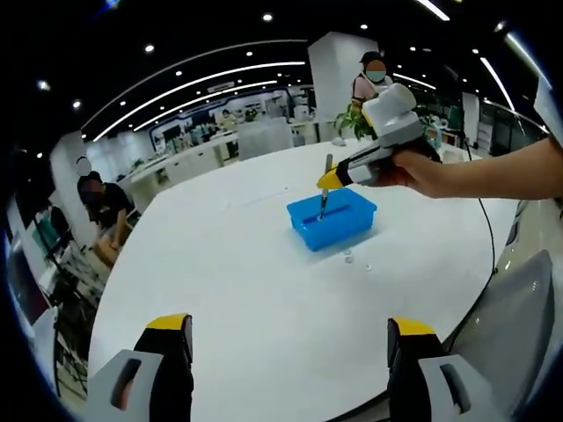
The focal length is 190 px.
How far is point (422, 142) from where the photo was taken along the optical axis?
0.193m

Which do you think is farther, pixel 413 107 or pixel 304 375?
pixel 304 375

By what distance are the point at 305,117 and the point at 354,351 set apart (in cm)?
325.6

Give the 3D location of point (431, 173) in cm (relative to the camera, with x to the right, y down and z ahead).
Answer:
(18.3, -7.0, 18.5)

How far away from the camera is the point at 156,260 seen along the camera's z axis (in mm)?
413

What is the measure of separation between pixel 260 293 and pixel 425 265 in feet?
1.013

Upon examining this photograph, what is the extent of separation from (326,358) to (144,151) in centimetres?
612.6

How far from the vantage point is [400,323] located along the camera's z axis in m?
0.084

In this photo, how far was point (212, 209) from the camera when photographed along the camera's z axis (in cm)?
58.7

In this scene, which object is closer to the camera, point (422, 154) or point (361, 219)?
point (422, 154)

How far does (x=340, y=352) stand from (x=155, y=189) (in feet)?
12.557

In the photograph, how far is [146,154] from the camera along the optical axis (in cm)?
385.2

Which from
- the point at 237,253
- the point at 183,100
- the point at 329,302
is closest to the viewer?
the point at 329,302

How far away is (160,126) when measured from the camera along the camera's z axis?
3.750 meters

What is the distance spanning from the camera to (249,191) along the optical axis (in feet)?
2.131

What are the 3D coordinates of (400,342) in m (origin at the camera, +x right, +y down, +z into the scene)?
(0.055, 0.058, 0.068)

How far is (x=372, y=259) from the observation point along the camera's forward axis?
321mm

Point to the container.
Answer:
[333,219]
